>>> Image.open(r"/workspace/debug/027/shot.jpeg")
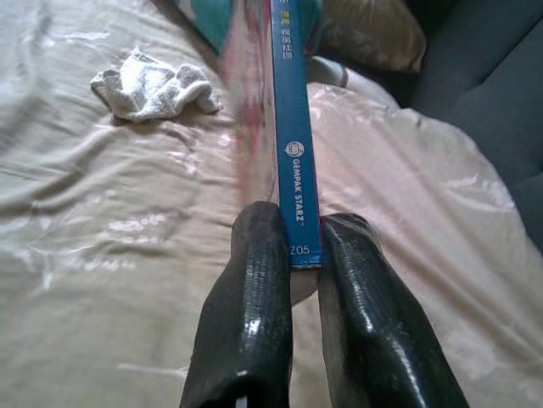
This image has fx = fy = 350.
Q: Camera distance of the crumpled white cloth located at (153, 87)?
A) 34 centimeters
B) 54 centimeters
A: B
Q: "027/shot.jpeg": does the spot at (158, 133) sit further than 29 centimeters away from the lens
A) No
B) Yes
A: B
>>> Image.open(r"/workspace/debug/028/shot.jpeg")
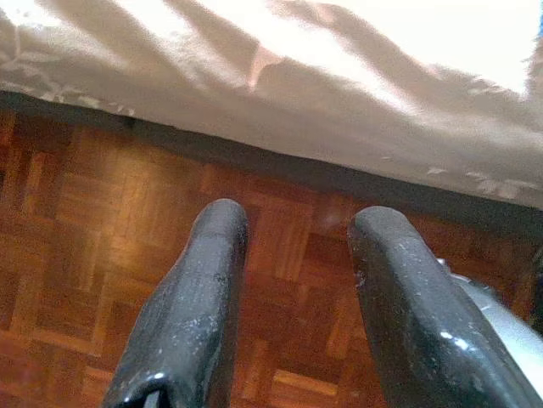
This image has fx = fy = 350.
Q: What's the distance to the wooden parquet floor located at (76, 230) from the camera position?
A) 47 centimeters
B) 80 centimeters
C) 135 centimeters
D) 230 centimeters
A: B
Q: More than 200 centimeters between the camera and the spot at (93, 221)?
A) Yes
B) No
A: B
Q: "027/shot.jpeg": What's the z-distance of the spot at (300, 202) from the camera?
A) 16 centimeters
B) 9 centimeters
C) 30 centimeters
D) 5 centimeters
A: B
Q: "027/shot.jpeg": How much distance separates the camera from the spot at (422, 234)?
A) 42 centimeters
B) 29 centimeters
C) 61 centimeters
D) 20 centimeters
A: A
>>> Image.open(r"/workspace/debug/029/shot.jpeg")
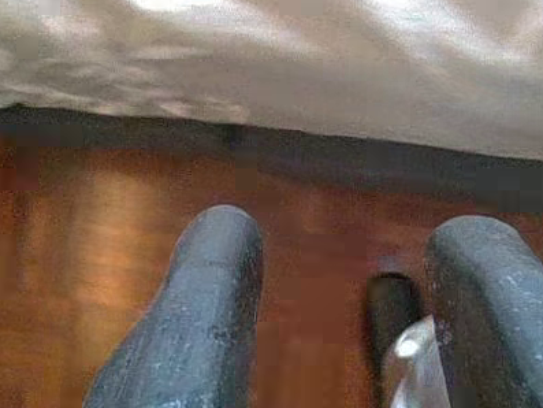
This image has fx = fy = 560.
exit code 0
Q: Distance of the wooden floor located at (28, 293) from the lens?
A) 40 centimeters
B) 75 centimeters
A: B
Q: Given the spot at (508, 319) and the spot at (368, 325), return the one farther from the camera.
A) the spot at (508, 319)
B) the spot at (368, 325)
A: B
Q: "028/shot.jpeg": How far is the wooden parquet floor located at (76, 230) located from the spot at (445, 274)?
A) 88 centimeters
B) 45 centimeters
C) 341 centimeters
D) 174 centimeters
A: A
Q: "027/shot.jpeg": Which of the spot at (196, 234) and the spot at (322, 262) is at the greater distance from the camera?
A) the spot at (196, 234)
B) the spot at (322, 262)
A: A
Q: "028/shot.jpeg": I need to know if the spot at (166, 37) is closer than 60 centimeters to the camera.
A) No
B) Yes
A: B
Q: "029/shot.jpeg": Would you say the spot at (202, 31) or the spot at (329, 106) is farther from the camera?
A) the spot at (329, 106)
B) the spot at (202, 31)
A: A
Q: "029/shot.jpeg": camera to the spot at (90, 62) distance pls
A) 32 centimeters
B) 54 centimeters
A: A
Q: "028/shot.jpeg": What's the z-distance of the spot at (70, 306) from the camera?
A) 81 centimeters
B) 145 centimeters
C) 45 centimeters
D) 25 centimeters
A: A
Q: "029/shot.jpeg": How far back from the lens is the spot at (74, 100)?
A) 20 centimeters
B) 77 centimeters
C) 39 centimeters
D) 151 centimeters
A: C
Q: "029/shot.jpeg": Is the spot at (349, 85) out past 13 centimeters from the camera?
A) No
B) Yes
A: B
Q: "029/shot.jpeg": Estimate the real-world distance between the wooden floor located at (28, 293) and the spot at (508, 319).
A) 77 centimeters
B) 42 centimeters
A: A
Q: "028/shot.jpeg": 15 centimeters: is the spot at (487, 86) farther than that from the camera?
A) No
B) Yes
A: B
